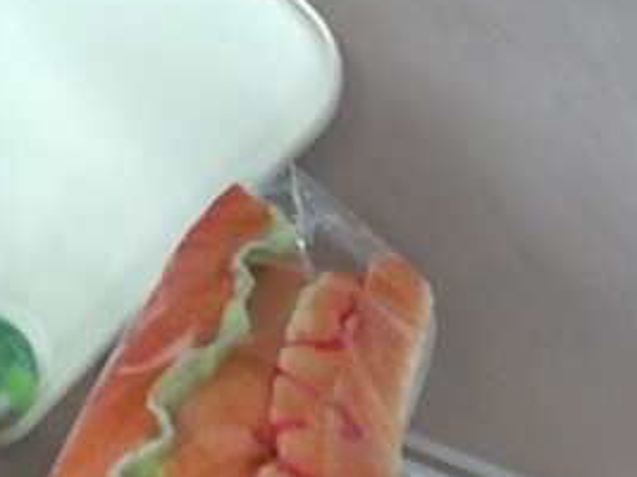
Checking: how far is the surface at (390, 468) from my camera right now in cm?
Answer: About 12.5 centimeters
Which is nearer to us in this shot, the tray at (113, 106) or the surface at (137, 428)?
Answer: The surface at (137, 428)
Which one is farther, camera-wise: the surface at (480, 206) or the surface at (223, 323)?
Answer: The surface at (480, 206)
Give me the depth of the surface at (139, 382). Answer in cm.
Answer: About 13.0 centimeters
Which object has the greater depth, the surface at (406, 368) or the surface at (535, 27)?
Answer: The surface at (535, 27)
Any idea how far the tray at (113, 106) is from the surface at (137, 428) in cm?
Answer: About 30.8 centimeters
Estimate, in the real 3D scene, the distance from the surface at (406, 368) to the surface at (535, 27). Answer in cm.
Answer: About 26.8 centimeters
